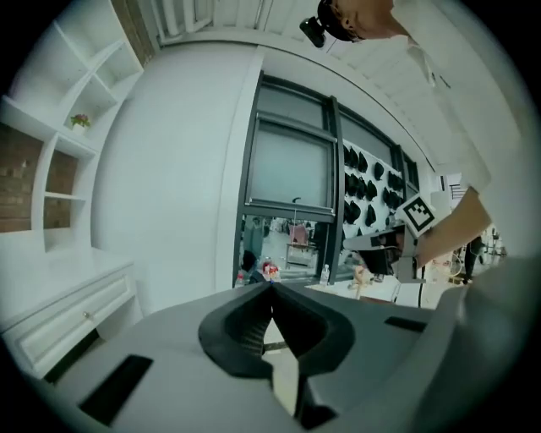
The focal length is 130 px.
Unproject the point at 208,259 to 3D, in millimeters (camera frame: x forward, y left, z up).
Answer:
(630, 322, -218)

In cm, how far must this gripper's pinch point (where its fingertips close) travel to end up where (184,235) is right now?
66.8

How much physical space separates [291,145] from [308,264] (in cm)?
119.0

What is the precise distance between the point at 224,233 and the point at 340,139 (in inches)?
56.87

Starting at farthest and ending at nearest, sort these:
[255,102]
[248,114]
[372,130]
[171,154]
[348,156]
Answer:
[372,130]
[348,156]
[255,102]
[248,114]
[171,154]

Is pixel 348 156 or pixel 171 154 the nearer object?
pixel 171 154

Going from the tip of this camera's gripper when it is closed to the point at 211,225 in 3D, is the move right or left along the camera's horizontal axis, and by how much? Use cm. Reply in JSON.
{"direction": "left", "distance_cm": 30.5}

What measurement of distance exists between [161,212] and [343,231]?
150.5 cm

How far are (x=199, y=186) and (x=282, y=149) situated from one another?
0.82 metres

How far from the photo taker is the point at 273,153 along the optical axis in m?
1.06

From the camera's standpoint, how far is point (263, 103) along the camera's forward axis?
1109 millimetres

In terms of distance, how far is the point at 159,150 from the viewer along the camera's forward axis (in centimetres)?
55.0

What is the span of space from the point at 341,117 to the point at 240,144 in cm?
163.1

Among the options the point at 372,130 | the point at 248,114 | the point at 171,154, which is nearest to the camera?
the point at 171,154

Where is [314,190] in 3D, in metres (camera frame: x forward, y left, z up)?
(1.156, -0.434, 0.266)

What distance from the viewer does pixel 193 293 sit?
0.61 meters

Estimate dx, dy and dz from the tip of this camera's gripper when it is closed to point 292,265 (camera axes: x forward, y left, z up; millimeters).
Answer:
(1093, -225, -407)

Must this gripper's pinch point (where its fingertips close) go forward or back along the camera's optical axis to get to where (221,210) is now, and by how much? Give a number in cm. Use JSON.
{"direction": "forward", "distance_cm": 53.1}

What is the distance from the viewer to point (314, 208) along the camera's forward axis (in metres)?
1.08

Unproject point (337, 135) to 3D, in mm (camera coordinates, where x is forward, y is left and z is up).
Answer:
(1121, -741, 889)

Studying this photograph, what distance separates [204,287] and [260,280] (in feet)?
1.12

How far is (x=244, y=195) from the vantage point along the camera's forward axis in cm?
93.4

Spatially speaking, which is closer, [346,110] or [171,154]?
[171,154]

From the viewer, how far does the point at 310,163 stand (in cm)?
114.5

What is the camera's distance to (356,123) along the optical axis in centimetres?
140.0

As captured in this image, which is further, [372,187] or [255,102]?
[372,187]

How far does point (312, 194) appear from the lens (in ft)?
3.78
